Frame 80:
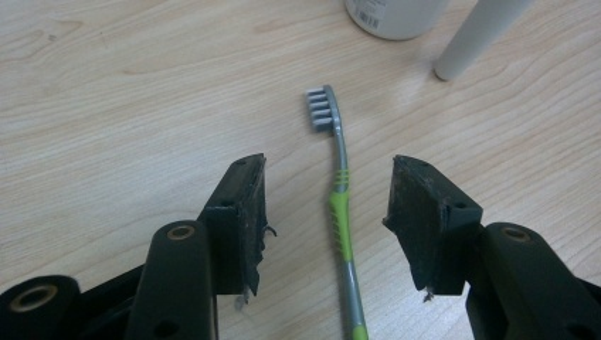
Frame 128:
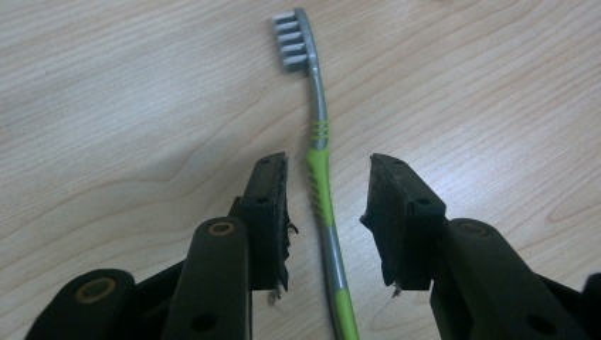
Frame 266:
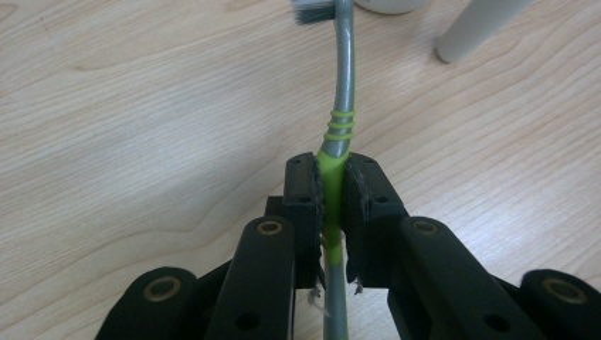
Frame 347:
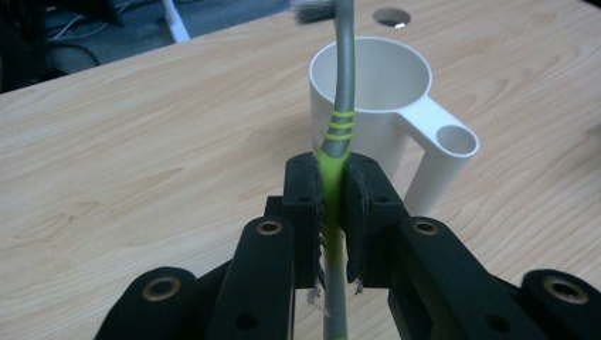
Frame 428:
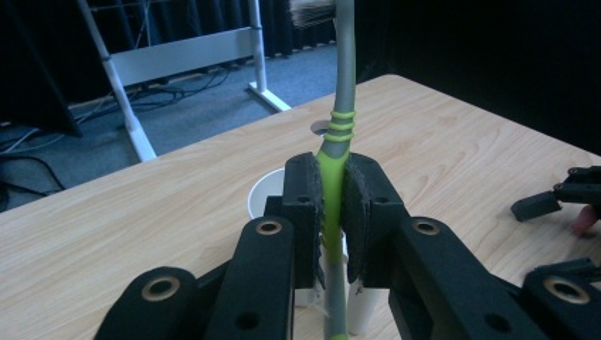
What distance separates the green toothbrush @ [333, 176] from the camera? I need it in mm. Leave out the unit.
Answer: 102
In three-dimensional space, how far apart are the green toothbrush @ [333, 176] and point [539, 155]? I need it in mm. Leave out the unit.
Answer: 453
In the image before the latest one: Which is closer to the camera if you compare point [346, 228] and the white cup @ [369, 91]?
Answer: point [346, 228]
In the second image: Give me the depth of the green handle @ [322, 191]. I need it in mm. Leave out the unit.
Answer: 146
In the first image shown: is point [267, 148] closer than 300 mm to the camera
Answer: Yep
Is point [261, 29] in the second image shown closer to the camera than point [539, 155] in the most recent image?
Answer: Yep
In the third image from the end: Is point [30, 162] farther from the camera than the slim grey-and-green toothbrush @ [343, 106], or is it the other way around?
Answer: point [30, 162]
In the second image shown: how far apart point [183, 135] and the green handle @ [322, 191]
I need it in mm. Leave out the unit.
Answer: 73
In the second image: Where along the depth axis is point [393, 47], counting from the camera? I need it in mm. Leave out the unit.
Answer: 163
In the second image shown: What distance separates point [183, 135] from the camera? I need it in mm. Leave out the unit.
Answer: 150
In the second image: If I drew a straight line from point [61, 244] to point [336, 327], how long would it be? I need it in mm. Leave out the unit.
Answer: 137
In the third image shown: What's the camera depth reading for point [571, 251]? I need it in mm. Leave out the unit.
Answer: 166
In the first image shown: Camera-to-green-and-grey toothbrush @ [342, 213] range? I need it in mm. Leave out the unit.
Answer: 167
